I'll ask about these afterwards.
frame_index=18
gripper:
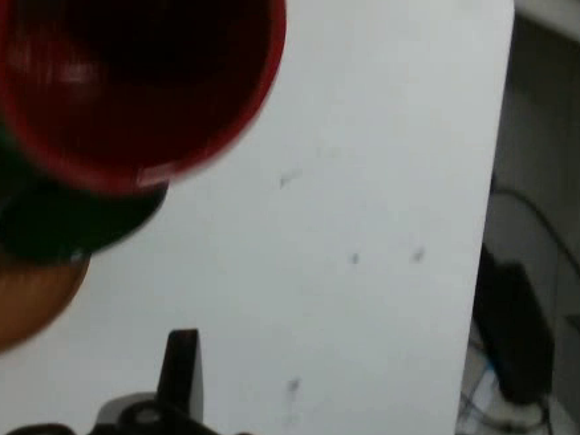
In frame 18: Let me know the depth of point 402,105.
The camera is 60.7 cm from point 402,105.
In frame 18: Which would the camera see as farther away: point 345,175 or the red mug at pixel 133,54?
Point 345,175 is the more distant one.
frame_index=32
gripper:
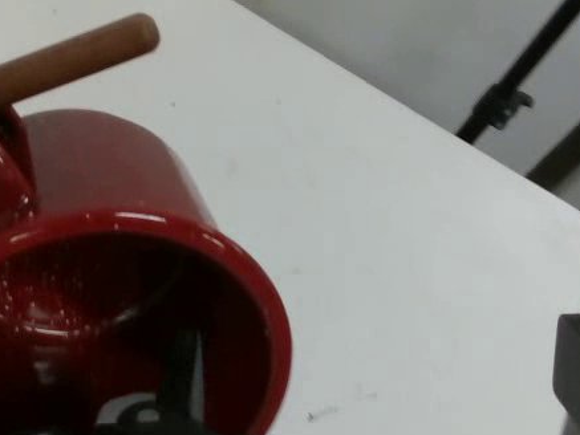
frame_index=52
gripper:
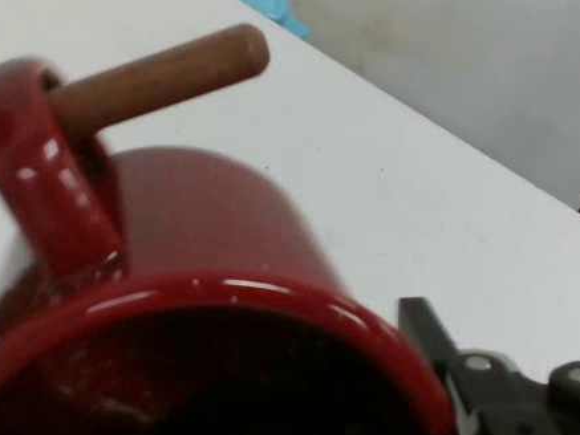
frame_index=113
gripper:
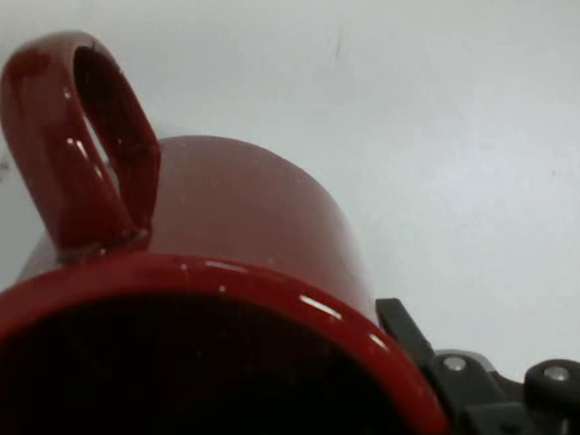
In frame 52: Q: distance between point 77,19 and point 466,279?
About 30.8 cm apart.
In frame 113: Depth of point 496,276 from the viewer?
It's roughly 26.5 cm from the lens.
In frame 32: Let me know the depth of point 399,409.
49.1 cm, roughly.
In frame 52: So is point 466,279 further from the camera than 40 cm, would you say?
Yes
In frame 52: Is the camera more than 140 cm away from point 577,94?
No
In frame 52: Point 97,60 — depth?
Close to 52.6 cm.
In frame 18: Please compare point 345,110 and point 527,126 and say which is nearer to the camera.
The nearer one is point 345,110.
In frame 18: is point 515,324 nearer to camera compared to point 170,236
No
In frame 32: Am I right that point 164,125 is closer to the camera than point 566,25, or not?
Yes
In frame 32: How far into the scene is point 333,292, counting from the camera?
52.0 cm, roughly.
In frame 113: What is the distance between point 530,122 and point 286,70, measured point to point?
About 7.9 cm, straight-line.
